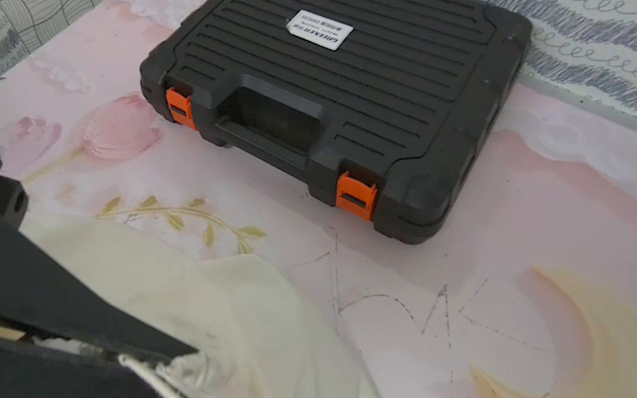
deeper of point (x=4, y=7) and point (x=267, y=116) = point (x=4, y=7)
more distant of point (x=631, y=128) / point (x=428, y=159) = point (x=631, y=128)
point (x=88, y=201) camera distance = 46.2 centimeters
depth reading for point (x=240, y=160) = 49.4 centimeters
point (x=357, y=60) camera range = 46.7 centimeters
direct distance point (x=357, y=60)–point (x=631, y=128) = 31.4 centimeters
line length point (x=4, y=7) to point (x=267, y=116) = 49.0 centimeters
point-to-point distance point (x=88, y=201)–point (x=240, y=160) = 18.7 centimeters
